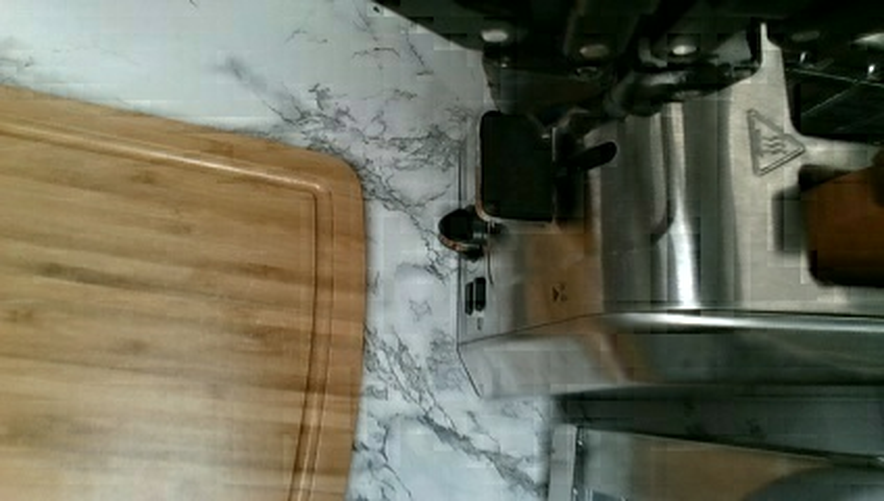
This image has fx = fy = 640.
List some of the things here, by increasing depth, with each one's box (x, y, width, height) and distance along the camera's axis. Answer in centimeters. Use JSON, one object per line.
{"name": "stainless steel toaster", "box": [459, 38, 425, 359], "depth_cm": 19.7}
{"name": "wooden cutting board", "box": [0, 88, 365, 413], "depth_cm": 30.8}

